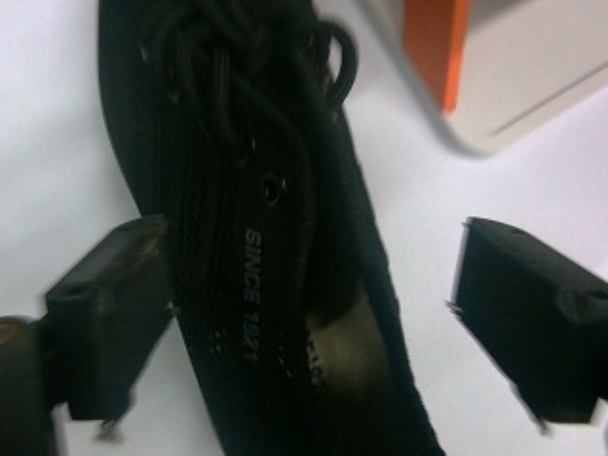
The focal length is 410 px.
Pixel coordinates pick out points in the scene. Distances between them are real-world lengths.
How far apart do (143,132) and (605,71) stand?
0.778 ft

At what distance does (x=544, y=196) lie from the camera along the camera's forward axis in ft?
0.724

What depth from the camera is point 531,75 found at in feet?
0.718

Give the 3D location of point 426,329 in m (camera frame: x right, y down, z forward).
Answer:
(0.058, 0.049, 0.203)

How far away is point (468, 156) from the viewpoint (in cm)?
21.6

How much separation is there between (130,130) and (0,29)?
94 mm

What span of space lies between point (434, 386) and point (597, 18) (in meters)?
0.210

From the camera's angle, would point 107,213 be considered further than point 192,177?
Yes

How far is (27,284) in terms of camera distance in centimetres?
17.6

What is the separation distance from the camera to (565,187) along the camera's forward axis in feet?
0.732

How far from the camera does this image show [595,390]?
0.072 metres

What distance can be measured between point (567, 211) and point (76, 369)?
0.235 m

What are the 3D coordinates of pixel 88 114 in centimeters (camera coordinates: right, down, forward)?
(-10.2, -5.4, 18.8)

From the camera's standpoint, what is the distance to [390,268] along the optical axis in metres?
0.203

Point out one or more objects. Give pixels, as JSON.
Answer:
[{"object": "tongue", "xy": [329, 196]}]

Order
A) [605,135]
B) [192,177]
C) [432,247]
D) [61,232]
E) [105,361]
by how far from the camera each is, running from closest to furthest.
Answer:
[105,361] → [192,177] → [61,232] → [432,247] → [605,135]

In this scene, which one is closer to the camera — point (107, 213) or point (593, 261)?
point (107, 213)

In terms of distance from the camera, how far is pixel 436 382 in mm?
200
